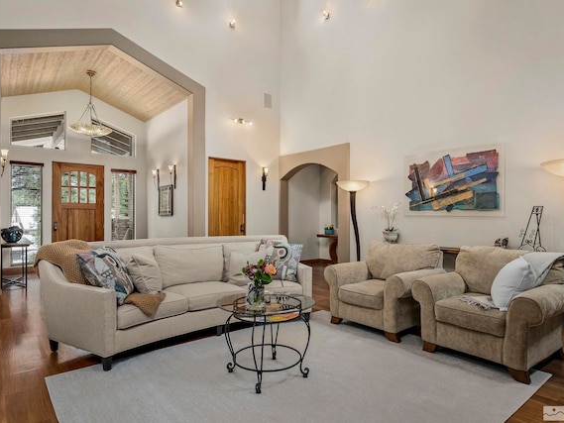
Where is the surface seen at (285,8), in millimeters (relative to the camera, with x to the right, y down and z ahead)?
(87, -4298, 7695)

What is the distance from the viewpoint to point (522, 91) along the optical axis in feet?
13.9

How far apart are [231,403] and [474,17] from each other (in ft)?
17.1

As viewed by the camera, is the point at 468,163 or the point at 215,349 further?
the point at 468,163

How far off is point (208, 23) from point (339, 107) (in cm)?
291

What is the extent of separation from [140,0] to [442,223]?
586 centimetres

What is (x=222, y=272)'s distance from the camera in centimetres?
401

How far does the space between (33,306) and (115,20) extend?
4329 mm

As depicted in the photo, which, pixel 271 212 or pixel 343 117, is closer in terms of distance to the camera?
pixel 343 117

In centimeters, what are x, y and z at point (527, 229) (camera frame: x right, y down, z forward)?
(289, 21, 424)

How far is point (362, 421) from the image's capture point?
203 centimetres

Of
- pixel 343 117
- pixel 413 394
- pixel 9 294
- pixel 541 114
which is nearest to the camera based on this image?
pixel 413 394

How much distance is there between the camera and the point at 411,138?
540 centimetres

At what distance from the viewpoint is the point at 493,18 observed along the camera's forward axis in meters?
4.46

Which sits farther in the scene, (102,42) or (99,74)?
(99,74)

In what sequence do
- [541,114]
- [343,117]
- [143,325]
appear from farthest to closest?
[343,117]
[541,114]
[143,325]

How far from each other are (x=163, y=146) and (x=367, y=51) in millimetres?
4589

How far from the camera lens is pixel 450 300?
2.93 metres

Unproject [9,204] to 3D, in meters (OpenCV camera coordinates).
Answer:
(-5.25, -0.13, 7.08)

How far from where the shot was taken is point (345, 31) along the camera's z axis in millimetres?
6381

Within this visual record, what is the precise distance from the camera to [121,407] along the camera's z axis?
2.19 meters

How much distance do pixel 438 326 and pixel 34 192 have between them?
7855 millimetres

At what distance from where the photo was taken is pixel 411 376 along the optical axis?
2584mm
